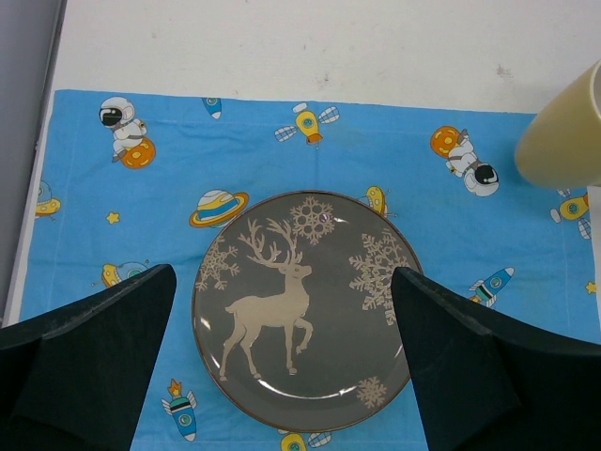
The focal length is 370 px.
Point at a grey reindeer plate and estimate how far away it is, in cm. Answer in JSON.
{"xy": [297, 333], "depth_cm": 33.6}
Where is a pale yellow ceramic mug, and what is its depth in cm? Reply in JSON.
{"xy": [558, 152], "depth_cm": 28.0}
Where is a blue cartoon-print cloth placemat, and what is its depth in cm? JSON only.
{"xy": [136, 174], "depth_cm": 36.2}
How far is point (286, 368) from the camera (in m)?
0.329
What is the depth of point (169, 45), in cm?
39.0
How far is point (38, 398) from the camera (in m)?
0.072
